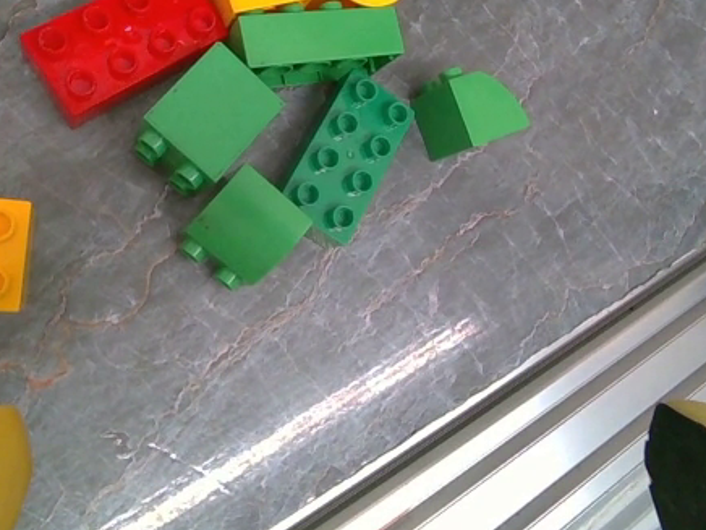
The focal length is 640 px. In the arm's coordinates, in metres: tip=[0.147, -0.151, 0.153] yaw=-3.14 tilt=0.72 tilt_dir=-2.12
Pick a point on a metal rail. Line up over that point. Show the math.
Metal rail: at (591, 376)
Spot straight below the gripper: (165, 353)
Offset right in the picture ≈ 0.198 m
Offset up in the picture ≈ -0.021 m
Picture right, in the arm's axes = (cos(yaw), sin(yaw)) = (cos(-3.14), sin(-3.14)) = (-1.000, -0.002)
Picture up, in the arm's axes = (-sin(yaw), cos(yaw)) = (0.002, -1.000)
Move = offset right × picture right + offset up × picture up = 0.198 × (-1.000, -0.002) + (-0.021) × (0.002, -1.000) = (-0.198, 0.021) m
New position = tip + move = (0.147, -0.151) + (-0.198, 0.021) = (-0.051, -0.130) m
Length of the move = √((-0.198)² + 0.021²) = 0.199 m
Already lined up (within 0.02 m)? 0.199 ≥ 0.02, so no
